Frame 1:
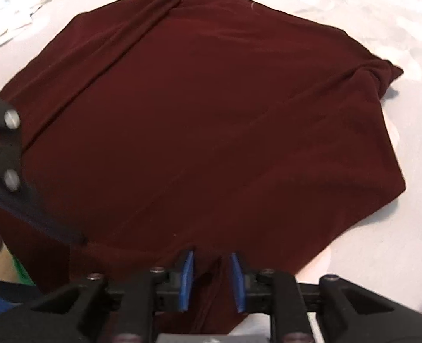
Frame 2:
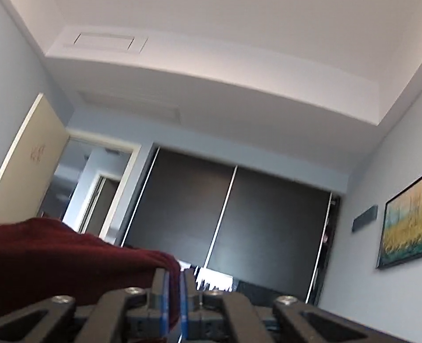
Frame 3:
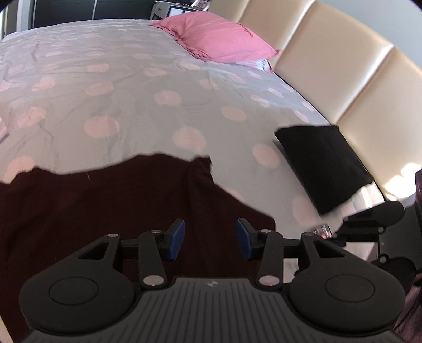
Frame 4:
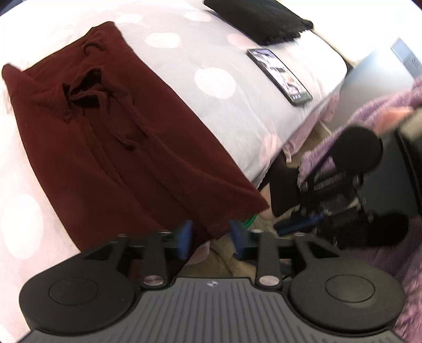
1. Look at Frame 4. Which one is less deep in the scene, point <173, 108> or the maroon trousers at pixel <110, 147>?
The maroon trousers at pixel <110, 147>
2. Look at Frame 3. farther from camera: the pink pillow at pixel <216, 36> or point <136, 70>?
The pink pillow at pixel <216, 36>
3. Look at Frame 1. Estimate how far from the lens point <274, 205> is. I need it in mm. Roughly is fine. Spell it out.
One hundred ninety-four millimetres
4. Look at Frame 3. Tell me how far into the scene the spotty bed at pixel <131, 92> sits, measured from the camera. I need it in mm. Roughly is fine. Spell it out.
Three hundred eighty-nine millimetres
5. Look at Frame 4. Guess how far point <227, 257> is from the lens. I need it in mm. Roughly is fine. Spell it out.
Six hundred seventy-five millimetres
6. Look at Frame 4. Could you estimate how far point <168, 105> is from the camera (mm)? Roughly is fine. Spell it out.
Two hundred twenty-five millimetres
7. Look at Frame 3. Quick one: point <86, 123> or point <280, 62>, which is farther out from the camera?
Point <280, 62>
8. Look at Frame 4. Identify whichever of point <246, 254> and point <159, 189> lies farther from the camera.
Point <159, 189>
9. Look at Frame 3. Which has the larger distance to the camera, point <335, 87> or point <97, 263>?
Point <335, 87>
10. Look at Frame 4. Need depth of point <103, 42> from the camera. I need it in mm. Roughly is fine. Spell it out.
Two hundred thirty-nine millimetres
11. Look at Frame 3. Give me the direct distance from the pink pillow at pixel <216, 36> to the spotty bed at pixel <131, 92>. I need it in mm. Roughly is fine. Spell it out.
Five hundred thirty-nine millimetres
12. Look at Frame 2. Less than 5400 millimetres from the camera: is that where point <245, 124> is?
Yes
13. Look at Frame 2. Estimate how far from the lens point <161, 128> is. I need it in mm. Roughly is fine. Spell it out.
Three thousand seventy-four millimetres
